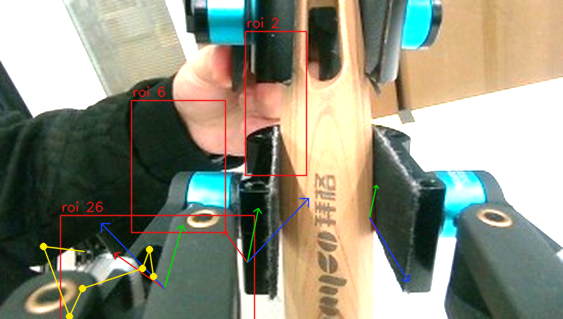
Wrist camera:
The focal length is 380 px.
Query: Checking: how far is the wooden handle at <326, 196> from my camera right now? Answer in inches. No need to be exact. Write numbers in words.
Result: Three inches.
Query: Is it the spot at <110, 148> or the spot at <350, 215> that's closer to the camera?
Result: The spot at <350, 215>.
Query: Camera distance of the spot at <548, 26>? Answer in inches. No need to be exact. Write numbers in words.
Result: Sixty-five inches.
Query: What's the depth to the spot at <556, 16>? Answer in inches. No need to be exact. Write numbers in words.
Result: Sixty-five inches.
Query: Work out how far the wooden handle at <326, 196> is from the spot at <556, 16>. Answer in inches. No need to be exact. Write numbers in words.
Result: Eighty-two inches.
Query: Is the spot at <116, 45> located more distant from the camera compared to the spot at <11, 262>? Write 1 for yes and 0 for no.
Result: 1
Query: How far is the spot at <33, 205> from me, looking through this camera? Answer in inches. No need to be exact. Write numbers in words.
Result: Thirteen inches.
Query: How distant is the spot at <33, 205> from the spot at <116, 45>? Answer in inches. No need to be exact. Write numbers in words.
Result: Seventy-nine inches.
